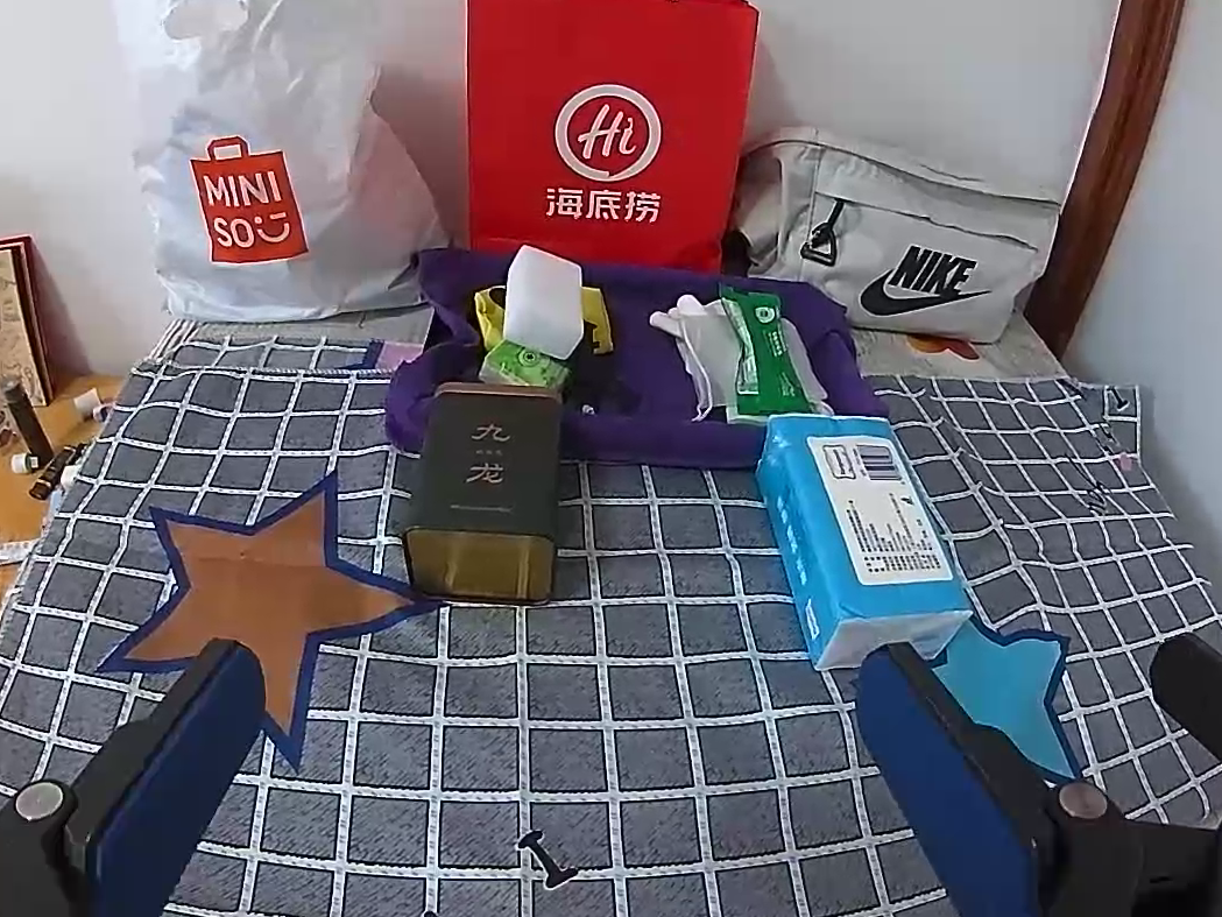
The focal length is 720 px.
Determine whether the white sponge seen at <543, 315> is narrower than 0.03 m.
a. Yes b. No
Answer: b
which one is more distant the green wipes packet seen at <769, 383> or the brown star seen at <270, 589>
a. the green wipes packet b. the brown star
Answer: a
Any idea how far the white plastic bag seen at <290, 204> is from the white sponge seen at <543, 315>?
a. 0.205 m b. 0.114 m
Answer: a
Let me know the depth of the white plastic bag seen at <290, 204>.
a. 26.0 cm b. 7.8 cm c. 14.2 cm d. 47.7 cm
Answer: d
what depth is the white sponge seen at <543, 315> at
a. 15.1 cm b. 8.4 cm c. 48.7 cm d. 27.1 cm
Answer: c
